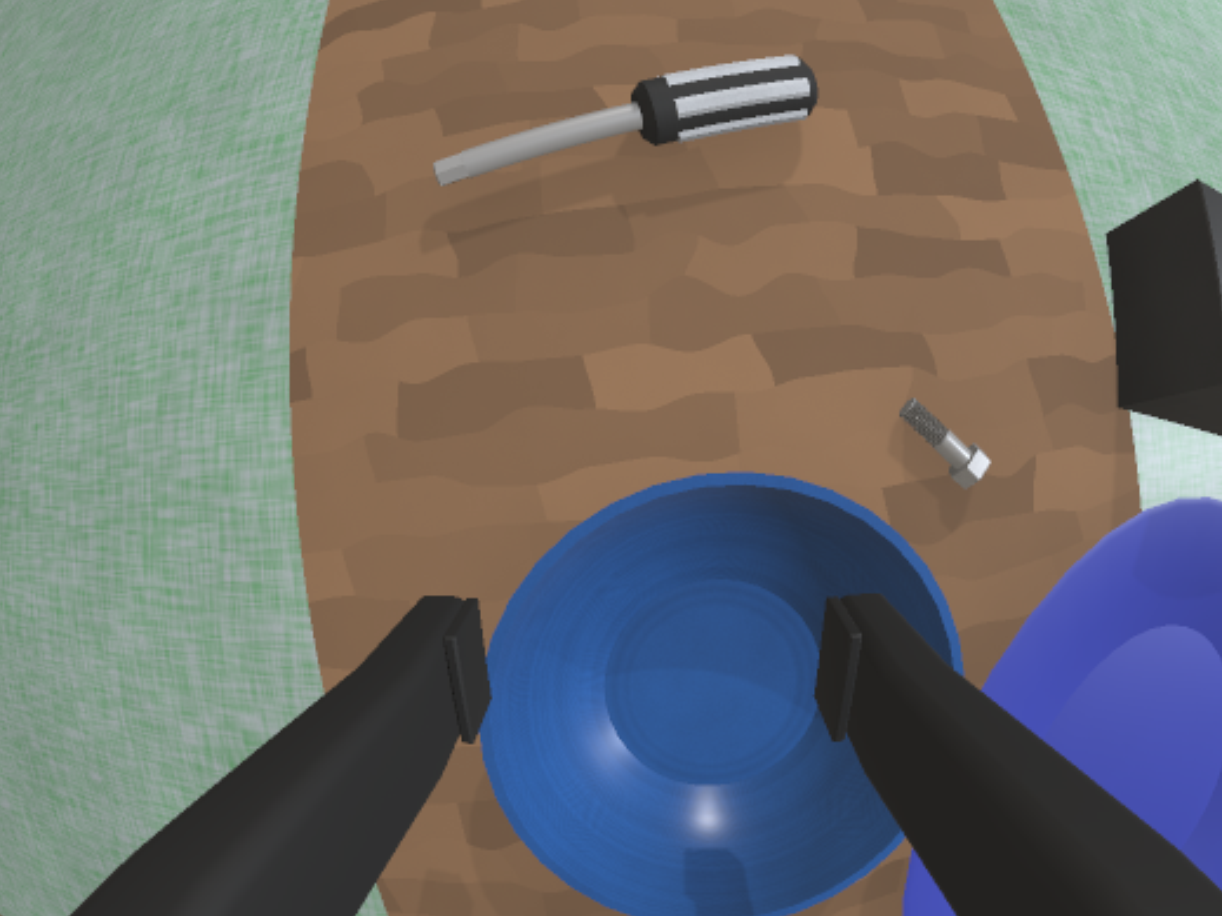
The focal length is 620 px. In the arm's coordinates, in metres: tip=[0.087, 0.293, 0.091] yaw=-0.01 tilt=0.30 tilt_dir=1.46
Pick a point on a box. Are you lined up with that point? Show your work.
Box: at (1213, 319)
Spot straight below the gripper: (645, 600)
Gap right in the image ≈ 0.184 m
Gap up in the image ≈ 0.085 m
Image right, in the arm's axes = (cos(yaw), sin(yaw)) = (cos(-0.01), sin(-0.01)) = (1.000, -0.010)
Image up, in the arm's axes = (-sin(yaw), cos(yaw)) = (0.010, 1.000)
Move = gap right · image right + gap up · image up = 0.184 · (1.000, -0.010) + 0.085 · (0.010, 1.000) = (0.185, 0.083) m
Goal = tip + move = (0.087, 0.293) + (0.185, 0.083) = (0.272, 0.376) m
Length of the move = √(0.185² + 0.083²) = 0.203 m
Lined up (within 0.02 m)? 0.203 ≥ 0.02, so no
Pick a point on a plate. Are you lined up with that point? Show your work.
Plate: at (1145, 707)
Spot straight below the gripper: (645, 600)
Gap right in the image ≈ 0.202 m
Gap up in the image ≈ -0.059 m
Image right, in the arm's axes = (cos(yaw), sin(yaw)) = (cos(-0.01), sin(-0.01)) = (1.000, -0.010)
Image up, in the arm's axes = (-sin(yaw), cos(yaw)) = (0.010, 1.000)
Move = gap right · image right + gap up · image up = 0.202 · (1.000, -0.010) + (-0.059) · (0.010, 1.000) = (0.201, -0.061) m
Goal = tip + move = (0.087, 0.293) + (0.201, -0.061) = (0.288, 0.232) m
Length of the move = √(0.201² + (-0.061)²) = 0.210 m
Lined up (within 0.02 m)? 0.210 ≥ 0.02, so no
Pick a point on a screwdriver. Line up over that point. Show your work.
Screwdriver: at (662, 114)
Spot straight below the gripper: (645, 600)
Gap right in the image ≈ 0.005 m
Gap up in the image ≈ 0.147 m
Image right, in the arm's axes = (cos(yaw), sin(yaw)) = (cos(-0.01), sin(-0.01)) = (1.000, -0.010)
Image up, in the arm's axes = (-sin(yaw), cos(yaw)) = (0.010, 1.000)
Move = gap right · image right + gap up · image up = 0.005 · (1.000, -0.010) + 0.147 · (0.010, 1.000) = (0.006, 0.147) m
Goal = tip + move = (0.087, 0.293) + (0.006, 0.147) = (0.093, 0.440) m
Length of the move = √(0.006² + 0.147²) = 0.147 m
Lined up before the move (within 0.02 m)? 0.147 ≥ 0.02, so no
